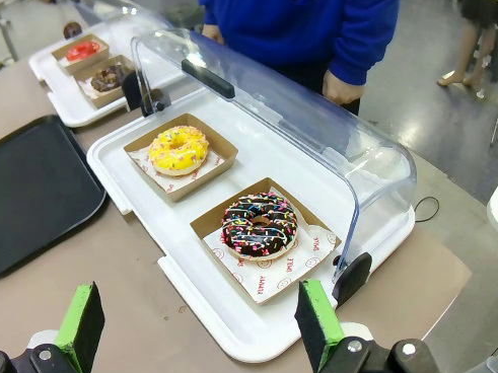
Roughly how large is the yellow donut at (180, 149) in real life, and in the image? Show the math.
Actual size ~ 9.0 cm
Edge pixels: (152, 164), (205, 138)
Size in pixels = sqrt((205 - 152)**2 + (164 - 138)**2) = 59 px
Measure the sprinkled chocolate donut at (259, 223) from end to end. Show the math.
Actual size ~ 8.9 cm
Edge pixels: (223, 225), (296, 225)
Size in pixels = 296 - 223 = 73 px
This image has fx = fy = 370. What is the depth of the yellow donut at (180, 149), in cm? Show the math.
Distance = focal length * actual size / size in pixels = 370 * 9.0 / 59 = 56.4 cm
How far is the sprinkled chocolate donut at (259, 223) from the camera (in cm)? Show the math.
Distance = focal length * actual size / size in pixels = 370 * 8.9 / 73 = 45.1 cm
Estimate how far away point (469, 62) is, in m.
1.90
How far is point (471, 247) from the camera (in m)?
1.24
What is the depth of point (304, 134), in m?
0.33
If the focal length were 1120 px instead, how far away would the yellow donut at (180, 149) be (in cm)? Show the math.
Distance = focal length * actual size / size in pixels = 1120 * 9.0 / 59 = 170.8 cm
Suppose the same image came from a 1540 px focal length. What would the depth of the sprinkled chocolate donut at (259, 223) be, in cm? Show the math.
Distance = focal length * actual size / size in pixels = 1540 * 8.9 / 73 = 187.8 cm
